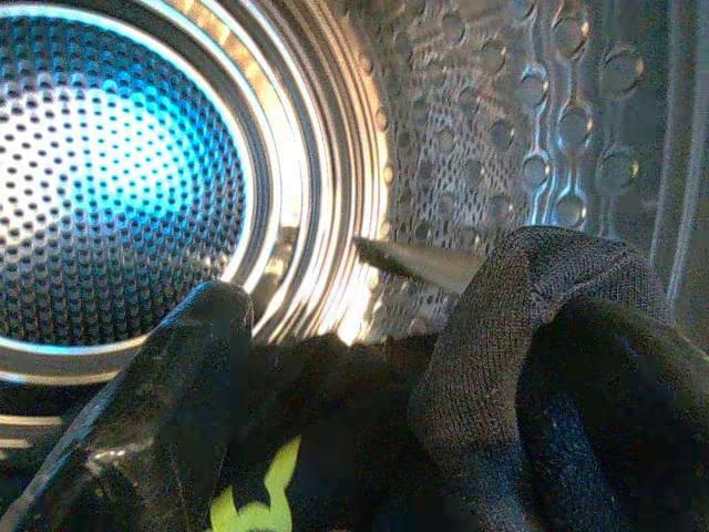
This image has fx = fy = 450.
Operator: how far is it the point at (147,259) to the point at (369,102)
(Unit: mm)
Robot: Roughly 284 millimeters.
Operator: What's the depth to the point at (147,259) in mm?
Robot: Somewhere near 463 millimeters.
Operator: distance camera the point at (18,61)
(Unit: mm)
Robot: Around 391 millimeters.
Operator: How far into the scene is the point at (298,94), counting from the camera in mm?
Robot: The camera is 480 millimeters from the point at (298,94).
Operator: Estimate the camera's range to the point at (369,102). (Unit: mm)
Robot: 478 millimeters.
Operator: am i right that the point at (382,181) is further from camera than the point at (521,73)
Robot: Yes
